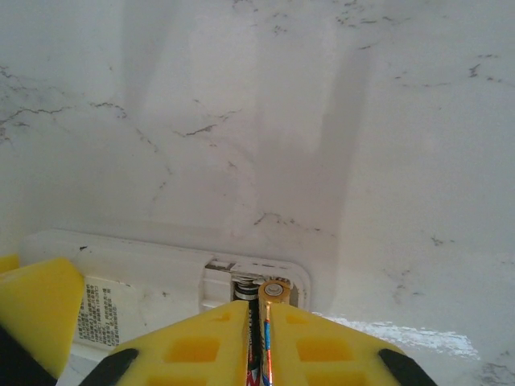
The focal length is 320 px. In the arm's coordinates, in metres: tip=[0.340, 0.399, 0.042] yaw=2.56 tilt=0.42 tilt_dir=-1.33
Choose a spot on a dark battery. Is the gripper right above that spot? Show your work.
Dark battery: at (245, 291)
Where the gripper would land: (273, 295)
Offset right in the image: about -0.010 m
Offset up in the image: about 0.001 m
Image right, in the arm's axes = (cos(yaw), sin(yaw)) = (cos(2.56), sin(2.56)) = (-0.836, 0.549)
Image up, in the arm's axes = (-sin(yaw), cos(yaw)) = (-0.549, -0.836)
Move = offset right * image right + offset up * image up = -0.010 * (-0.836, 0.549) + 0.001 * (-0.549, -0.836) = (0.008, -0.006) m
Target = tip + move = (0.340, 0.399) + (0.008, -0.006) = (0.348, 0.393) m
Distance to move = sqrt(0.008^2 + (-0.006)^2) = 0.010 m
Lined up (within 0.02 m)? 0.010 < 0.02, so yes
